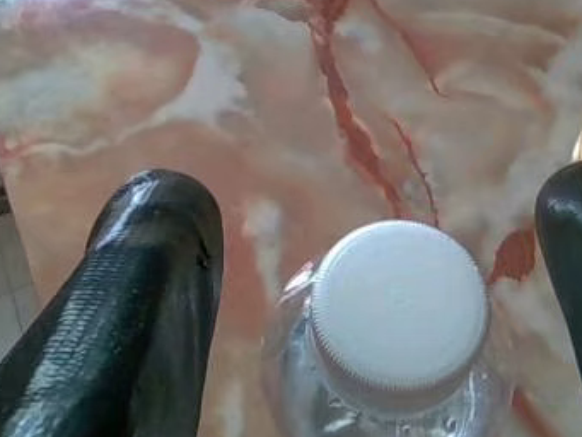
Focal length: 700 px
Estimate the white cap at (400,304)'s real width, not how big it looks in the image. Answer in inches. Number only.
1.1

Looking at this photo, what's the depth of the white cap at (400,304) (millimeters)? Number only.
110

